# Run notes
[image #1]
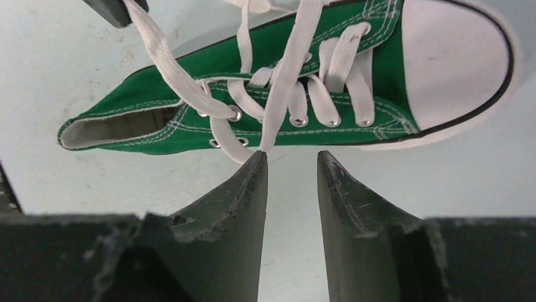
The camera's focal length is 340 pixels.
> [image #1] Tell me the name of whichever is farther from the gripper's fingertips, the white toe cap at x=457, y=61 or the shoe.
the white toe cap
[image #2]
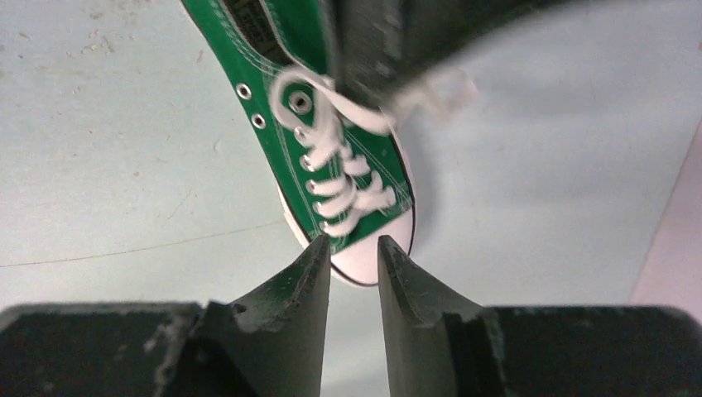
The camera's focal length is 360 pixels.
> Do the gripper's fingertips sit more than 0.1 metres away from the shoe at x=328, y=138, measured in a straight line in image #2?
no
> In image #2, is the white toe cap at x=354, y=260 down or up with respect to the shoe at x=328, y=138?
down
